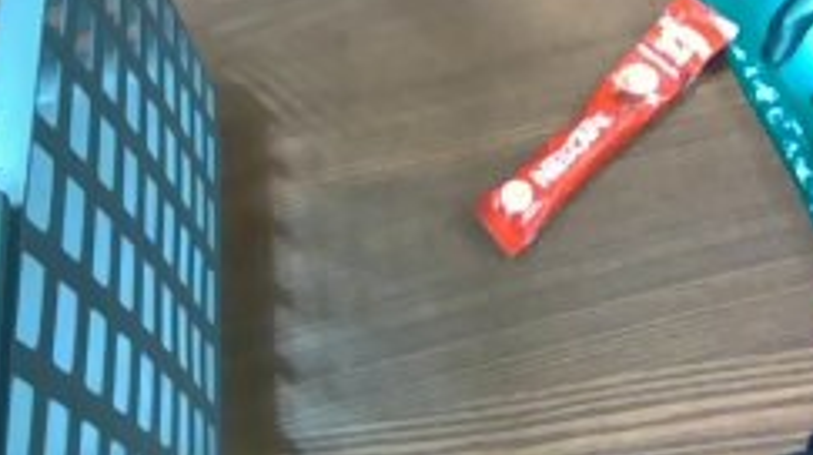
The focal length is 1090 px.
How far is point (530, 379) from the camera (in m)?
0.48
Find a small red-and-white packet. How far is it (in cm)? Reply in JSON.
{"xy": [644, 85], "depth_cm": 52.1}
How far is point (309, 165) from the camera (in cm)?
57.6
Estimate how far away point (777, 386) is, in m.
0.45
